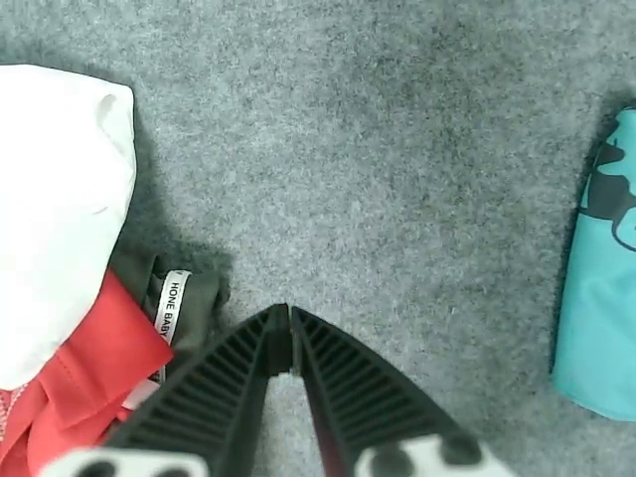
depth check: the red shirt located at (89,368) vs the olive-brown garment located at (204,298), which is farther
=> the olive-brown garment
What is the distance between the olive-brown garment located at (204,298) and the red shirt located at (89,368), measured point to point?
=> approximately 2.1 inches
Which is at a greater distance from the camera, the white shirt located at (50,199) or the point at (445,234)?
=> the point at (445,234)
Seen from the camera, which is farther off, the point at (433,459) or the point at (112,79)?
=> the point at (112,79)
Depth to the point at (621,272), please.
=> approximately 8.2 inches
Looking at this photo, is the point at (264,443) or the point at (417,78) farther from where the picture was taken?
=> the point at (264,443)
